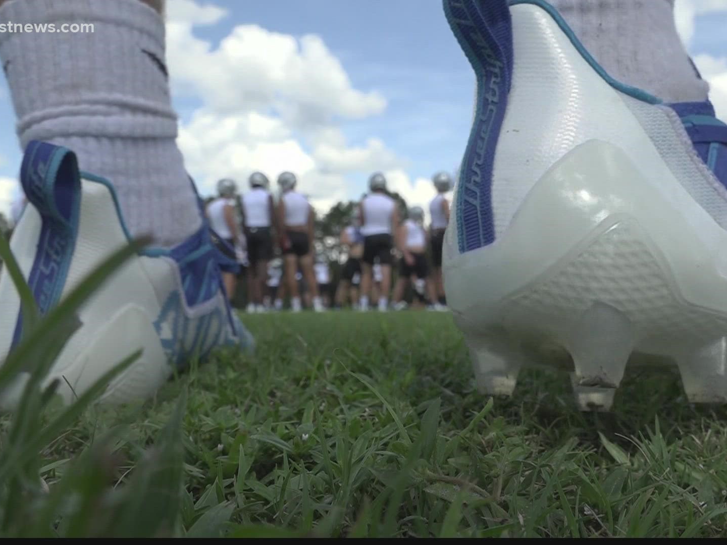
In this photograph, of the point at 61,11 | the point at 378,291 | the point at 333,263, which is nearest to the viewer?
the point at 61,11

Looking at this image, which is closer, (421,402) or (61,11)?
(421,402)

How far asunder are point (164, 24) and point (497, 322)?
39.6 inches

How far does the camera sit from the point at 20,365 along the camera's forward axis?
0.84 ft

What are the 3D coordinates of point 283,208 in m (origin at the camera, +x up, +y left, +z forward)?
(0.71, 0.88, 7.68)

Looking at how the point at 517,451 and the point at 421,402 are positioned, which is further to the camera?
the point at 421,402

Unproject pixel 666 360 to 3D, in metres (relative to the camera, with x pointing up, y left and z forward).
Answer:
(-0.11, -0.37, 0.83)

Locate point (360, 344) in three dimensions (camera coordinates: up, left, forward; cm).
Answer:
(-17, 1, 163)

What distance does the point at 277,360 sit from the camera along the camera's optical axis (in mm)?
1396

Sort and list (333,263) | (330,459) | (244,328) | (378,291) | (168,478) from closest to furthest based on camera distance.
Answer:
(168,478) → (330,459) → (244,328) → (378,291) → (333,263)

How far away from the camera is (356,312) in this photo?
4.29 metres

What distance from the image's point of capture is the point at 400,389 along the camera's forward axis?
41.2 inches

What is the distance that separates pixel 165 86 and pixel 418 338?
2.90 ft

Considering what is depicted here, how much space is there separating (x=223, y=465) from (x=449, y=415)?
0.35m

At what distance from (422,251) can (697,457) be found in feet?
28.1

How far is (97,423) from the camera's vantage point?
85 cm

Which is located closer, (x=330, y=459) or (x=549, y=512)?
(x=549, y=512)

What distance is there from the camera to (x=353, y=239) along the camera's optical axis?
1094 cm

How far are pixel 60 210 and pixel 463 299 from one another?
2.29 ft

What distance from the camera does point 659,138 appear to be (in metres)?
0.84

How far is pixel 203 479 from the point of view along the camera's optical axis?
0.72 meters

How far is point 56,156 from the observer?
3.52ft

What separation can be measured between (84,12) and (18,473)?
1.17 metres
